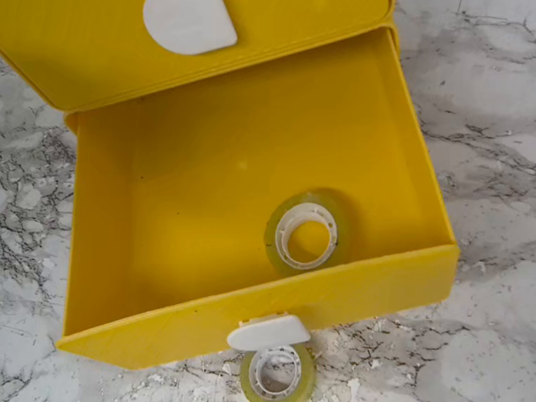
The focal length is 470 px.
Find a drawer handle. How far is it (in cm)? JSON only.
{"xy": [187, 20], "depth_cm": 20.9}
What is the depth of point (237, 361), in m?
0.338
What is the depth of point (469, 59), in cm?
40.5
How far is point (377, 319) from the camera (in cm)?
32.7
